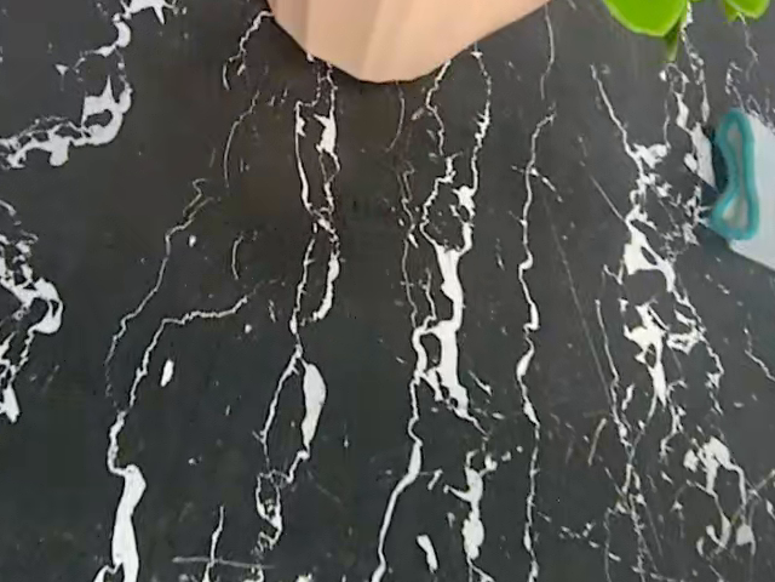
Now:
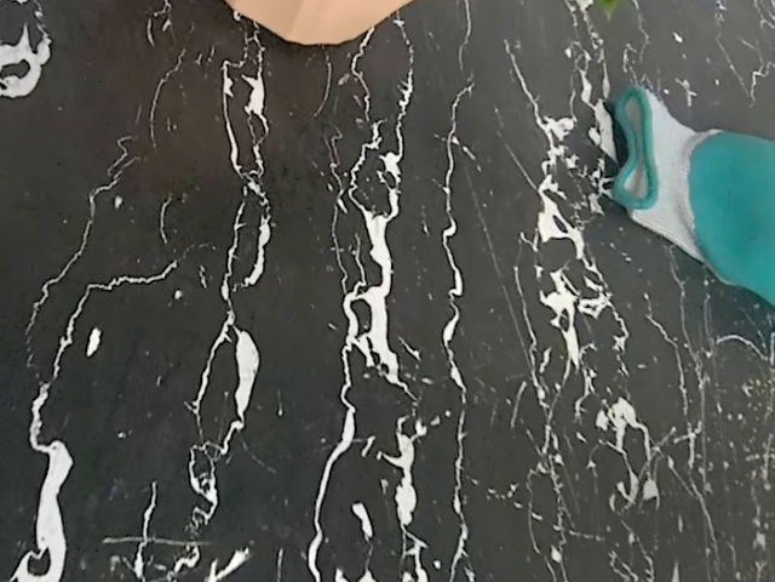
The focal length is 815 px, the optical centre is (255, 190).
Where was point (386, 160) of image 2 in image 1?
[460, 194]
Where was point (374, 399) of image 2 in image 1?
[443, 433]
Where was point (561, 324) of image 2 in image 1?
[647, 359]
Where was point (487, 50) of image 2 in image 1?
[572, 77]
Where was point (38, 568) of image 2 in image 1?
[113, 581]
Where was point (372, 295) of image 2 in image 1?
[442, 329]
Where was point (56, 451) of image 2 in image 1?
[131, 475]
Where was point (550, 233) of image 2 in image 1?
[637, 265]
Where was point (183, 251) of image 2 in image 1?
[253, 287]
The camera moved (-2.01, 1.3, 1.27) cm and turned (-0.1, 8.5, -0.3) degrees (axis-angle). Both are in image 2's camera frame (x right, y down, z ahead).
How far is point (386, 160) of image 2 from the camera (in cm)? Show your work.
Same point in image 1: (460, 194)
Lens distortion: small
Without the rotation = (460, 194) rotated by (0.1, -8.5, 0.3) degrees = (335, 193)
Shift in x = 335 - 386 = -51 px
Pixels from centre = 335 - 255 = 80 px
Depth = (focal length * move right - pixels from centre * move ahead) / shift = (815 * (-2.01) - 80 * 1.27) / (-51) = (-1638.15 - 101.6) / (-51) = -1739.75 / (-51) = 34.1 cm
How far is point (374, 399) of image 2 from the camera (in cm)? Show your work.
Same point in image 1: (443, 433)
Lens distortion: small, but non-square pixels can throw off triangulation
Depth ≈ 29.8 cm
